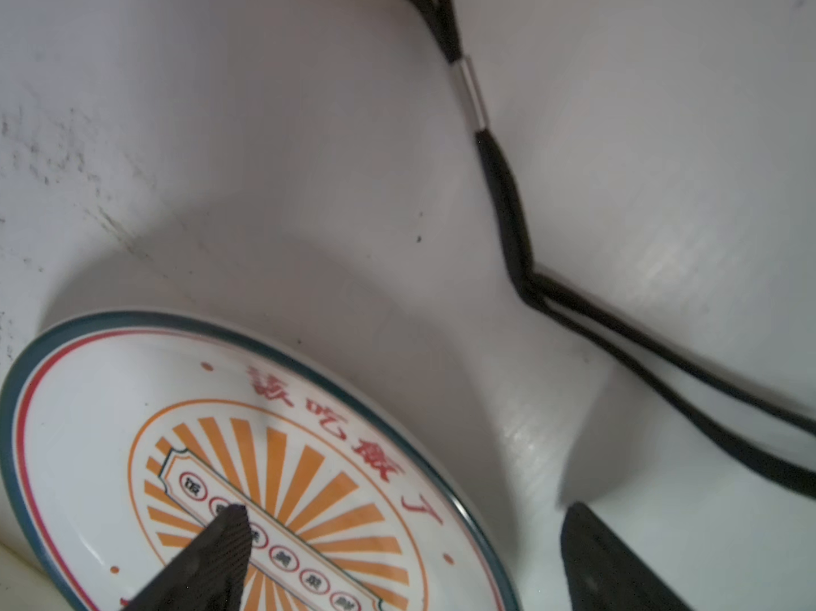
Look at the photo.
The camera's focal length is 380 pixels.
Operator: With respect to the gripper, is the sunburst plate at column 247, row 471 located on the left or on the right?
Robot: left
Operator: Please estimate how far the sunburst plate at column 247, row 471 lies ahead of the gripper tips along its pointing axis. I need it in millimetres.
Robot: 23 mm
